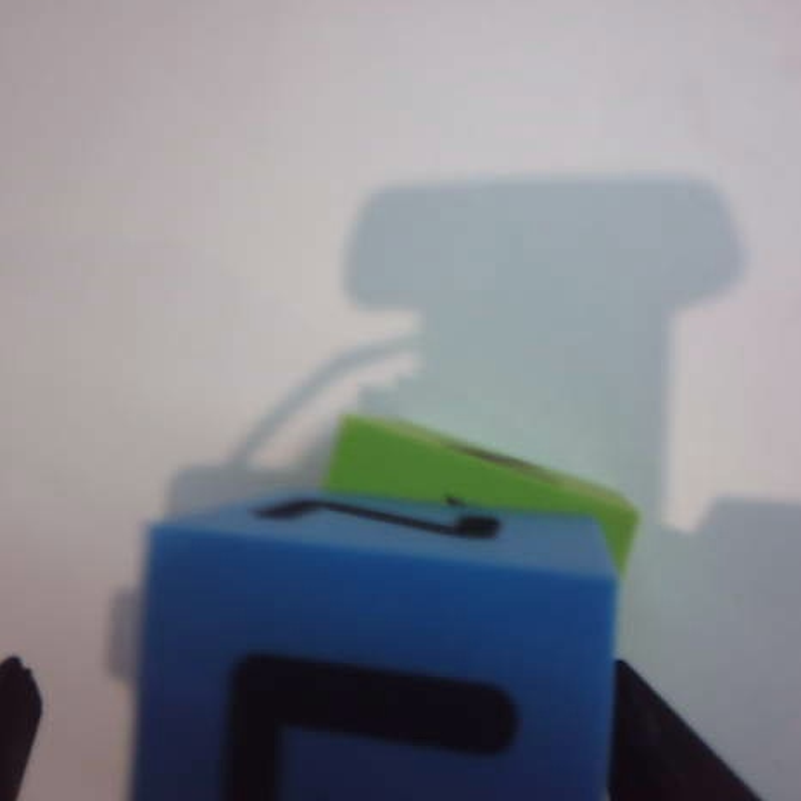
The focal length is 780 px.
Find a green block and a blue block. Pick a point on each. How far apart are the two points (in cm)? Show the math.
Green block: pixel (489, 480), depth ~ 13.2 cm
Blue block: pixel (370, 665), depth ~ 8.2 cm
Gap across the image ~ 2.3 cm
Depth gap = 13.2 - 8.2 = 5.0 cm
Straight-line distance = sqrt(gap across the image**2 + depth gap**2) = sqrt(2.3**2 + 5.0**2) = 5.5 cm
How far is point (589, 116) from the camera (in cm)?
17.3
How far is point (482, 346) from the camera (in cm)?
17.8
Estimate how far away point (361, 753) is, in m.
0.082
